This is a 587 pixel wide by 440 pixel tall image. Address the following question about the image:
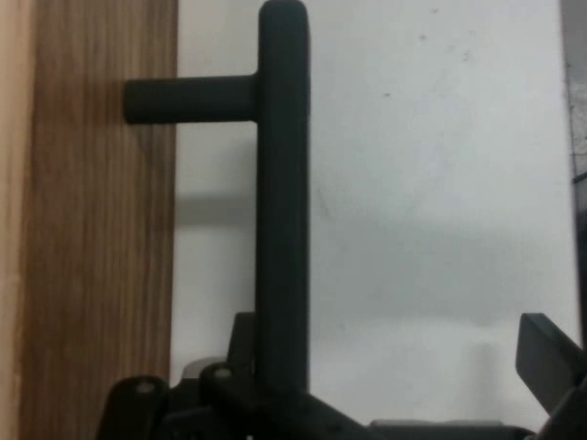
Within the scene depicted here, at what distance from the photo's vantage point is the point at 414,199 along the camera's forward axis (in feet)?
0.781

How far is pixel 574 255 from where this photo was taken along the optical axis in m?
0.230

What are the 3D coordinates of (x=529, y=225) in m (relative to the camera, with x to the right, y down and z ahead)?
(0.093, 0.002, 0.233)

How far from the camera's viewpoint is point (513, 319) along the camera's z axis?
0.229 m

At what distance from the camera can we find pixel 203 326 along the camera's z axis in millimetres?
240

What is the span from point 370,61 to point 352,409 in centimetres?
14.2

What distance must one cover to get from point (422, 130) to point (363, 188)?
3.4 centimetres

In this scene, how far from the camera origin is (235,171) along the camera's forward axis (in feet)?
0.809

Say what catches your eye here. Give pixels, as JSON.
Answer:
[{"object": "black bar handle", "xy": [281, 185]}]

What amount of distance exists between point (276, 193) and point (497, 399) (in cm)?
14.8

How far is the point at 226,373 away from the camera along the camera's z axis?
128 millimetres

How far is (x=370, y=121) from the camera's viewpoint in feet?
0.799

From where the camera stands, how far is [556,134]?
0.236m

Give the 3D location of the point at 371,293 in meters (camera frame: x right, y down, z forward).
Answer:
(0.031, 0.030, 0.235)

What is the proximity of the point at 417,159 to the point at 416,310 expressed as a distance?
6.2cm
